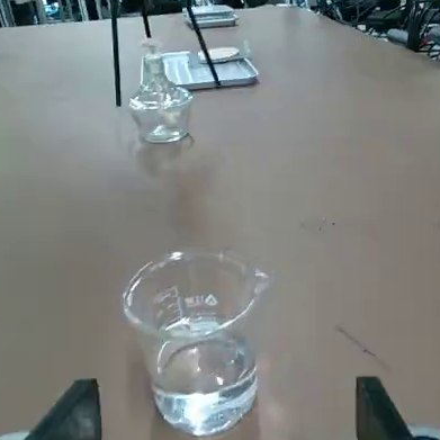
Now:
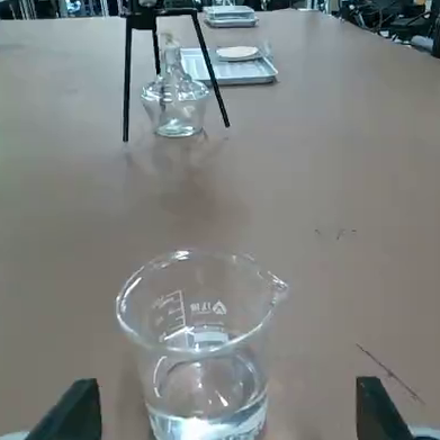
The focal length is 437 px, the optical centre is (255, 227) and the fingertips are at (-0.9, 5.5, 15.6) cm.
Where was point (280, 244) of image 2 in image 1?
[266, 239]
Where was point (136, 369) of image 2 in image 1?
[142, 356]
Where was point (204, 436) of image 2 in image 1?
[204, 411]
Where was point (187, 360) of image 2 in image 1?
[186, 345]
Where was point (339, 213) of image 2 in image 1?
[320, 207]
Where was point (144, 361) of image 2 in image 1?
[149, 349]
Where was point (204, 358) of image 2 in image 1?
[200, 342]
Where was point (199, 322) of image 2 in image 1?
[194, 313]
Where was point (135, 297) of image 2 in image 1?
[138, 294]
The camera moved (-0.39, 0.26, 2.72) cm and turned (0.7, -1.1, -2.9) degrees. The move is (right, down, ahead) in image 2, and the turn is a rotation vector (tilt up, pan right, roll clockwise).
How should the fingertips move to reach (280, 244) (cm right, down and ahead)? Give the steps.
Match in image 1: (266, 239)
Lens distortion: small
With the camera's turn undone = (266, 239) rotated by (-0.7, 1.1, 2.9) degrees = (274, 245)
Disparity in x = 274 − 280 = -6 px, too small to triangulate
Depth by eye ≈ 31.6 cm
Right of the camera = (x − centre x) × depth ÷ focal length = (280 − 255) × 31.6 ÷ 437 = 1.8 cm
Down from the camera = (y − centre y) × depth ÷ focal length = (244 − 227) × 31.6 ÷ 437 = 1.2 cm
From the fingertips = (right, down, depth) − fingertips = (1.8, 1.2, 31.6) − (-0.9, 5.5, 15.6) = (2.7, -4.3, 16.0) cm
Would the fingertips close on that exact spot? no
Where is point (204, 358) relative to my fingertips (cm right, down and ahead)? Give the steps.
Match in image 1: (200, 342)
Lens distortion: small
With the camera's turn undone = (200, 342) rotated by (-0.7, 1.1, 2.9) degrees = (202, 345)
Disparity in y = 345 − 358 = -13 px
Pixels from centre = 345 − 227 = 118 px
Depth = (focal length × move down − pixels from centre × move ahead) ÷ disparity = (437 × 0.26 − 118 × 2.72) ÷ (-13) = (113.62 − 320.96) ÷ (-13) = -207.34 ÷ (-13) = 15.9 cm
Right of the camera = (x − centre x) × depth ÷ focal length = (204 − 255) × 15.9 ÷ 437 = -1.9 cm
Down from the camera = (y − centre y) × depth ÷ focal length = (358 − 227) × 15.9 ÷ 437 = 4.8 cm
From the fingertips = (right, down, depth) − fingertips = (-1.9, 4.8, 15.9) − (-0.9, 5.5, 15.6) = (-1.0, -0.7, 0.3) cm
Would the fingertips close on that exact spot? yes
